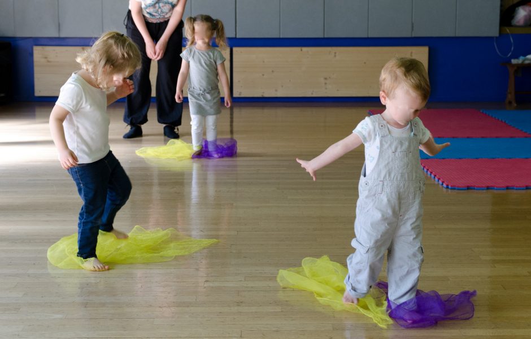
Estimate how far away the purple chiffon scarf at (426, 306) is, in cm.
231.2
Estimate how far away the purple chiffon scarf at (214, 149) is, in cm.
515.2
